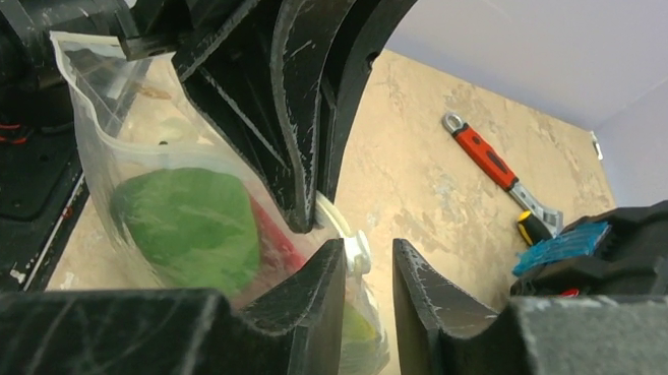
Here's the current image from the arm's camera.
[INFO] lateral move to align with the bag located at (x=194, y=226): 83mm to the left.
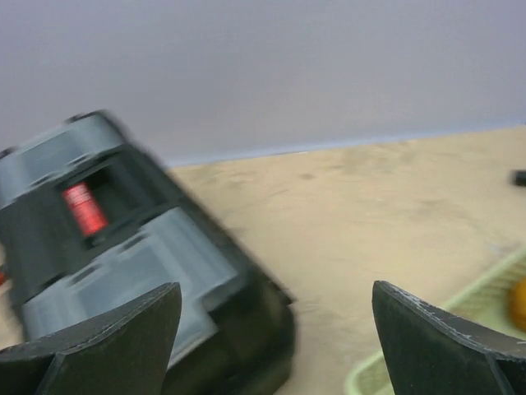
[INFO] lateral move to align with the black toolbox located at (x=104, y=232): 156mm to the left.
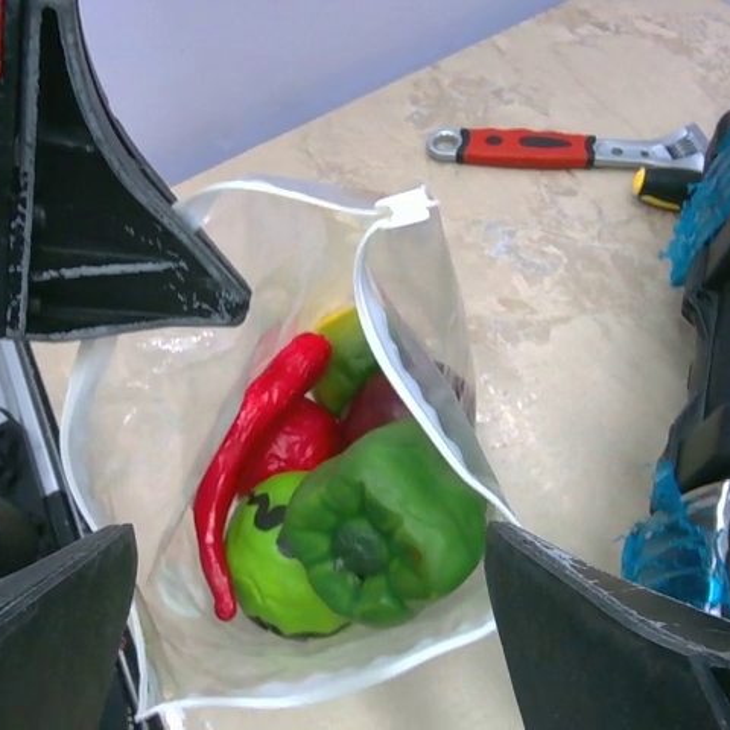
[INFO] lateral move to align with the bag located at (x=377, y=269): 24mm to the right.
